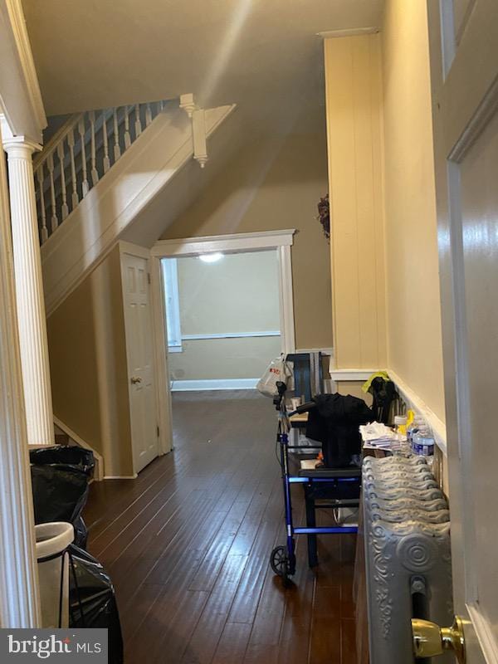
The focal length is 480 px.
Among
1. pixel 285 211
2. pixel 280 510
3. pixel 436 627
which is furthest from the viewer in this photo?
pixel 285 211

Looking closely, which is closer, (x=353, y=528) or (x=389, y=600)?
(x=389, y=600)

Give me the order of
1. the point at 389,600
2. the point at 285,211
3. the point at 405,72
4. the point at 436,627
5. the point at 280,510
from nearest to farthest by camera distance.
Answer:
the point at 436,627 → the point at 389,600 → the point at 405,72 → the point at 280,510 → the point at 285,211

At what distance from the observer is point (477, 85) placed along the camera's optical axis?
0.59 m

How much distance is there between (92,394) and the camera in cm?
441

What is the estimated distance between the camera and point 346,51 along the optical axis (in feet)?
9.96

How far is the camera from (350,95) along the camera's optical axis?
10.0 feet

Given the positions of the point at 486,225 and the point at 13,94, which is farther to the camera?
the point at 13,94

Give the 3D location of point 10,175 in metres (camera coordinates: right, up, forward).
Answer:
(-1.43, 0.94, 2.87)

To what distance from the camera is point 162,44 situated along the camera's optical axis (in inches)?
117

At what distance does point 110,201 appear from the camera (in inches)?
161

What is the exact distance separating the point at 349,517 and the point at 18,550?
2.17 meters

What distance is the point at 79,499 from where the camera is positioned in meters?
1.93

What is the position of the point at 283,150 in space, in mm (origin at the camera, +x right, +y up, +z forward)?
(352, 1852, 4887)

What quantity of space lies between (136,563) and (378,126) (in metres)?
3.07

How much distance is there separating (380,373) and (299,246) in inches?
92.7

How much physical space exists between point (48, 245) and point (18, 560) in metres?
3.38

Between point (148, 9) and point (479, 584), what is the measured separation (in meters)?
3.04

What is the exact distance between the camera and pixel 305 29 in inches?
115

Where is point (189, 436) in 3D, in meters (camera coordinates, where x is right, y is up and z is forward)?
(-0.74, -1.30, 5.97)

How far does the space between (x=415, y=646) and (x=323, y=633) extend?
5.35 ft

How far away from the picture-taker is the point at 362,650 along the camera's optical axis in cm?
172

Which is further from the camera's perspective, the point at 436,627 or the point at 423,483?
the point at 423,483
